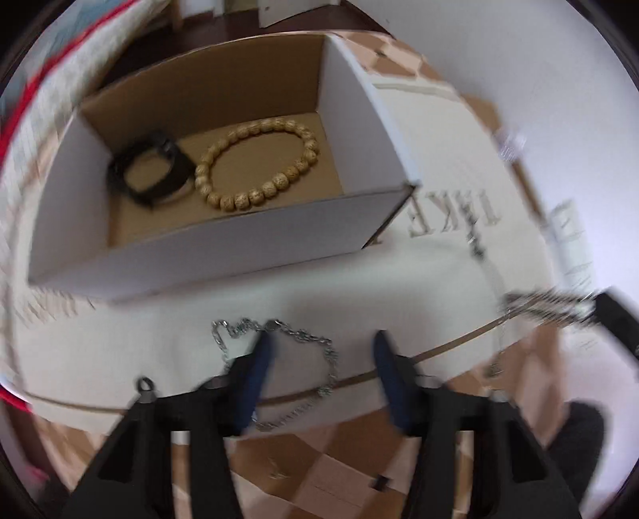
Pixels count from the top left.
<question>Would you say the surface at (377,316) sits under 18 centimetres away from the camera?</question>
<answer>Yes</answer>
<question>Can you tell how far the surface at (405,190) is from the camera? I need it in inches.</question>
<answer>2.9 inches</answer>
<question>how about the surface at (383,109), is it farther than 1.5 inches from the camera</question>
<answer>Yes</answer>
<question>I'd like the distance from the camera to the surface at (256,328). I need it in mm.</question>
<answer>127 millimetres</answer>
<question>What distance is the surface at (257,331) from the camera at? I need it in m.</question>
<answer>0.127 metres</answer>
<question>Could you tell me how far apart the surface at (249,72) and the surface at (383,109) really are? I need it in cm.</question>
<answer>9.8 centimetres</answer>
